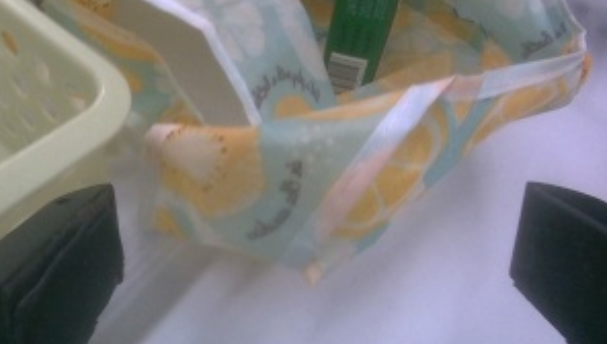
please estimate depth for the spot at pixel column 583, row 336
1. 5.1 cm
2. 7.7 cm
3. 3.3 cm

2. 7.7 cm

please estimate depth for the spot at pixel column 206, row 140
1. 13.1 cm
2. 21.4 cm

1. 13.1 cm

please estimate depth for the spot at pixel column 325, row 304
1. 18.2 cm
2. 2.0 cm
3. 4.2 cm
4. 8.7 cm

1. 18.2 cm

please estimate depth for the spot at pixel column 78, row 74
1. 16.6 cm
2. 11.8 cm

2. 11.8 cm

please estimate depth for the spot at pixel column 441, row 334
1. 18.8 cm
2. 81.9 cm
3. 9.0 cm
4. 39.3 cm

1. 18.8 cm

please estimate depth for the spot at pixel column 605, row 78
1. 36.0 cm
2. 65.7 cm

1. 36.0 cm

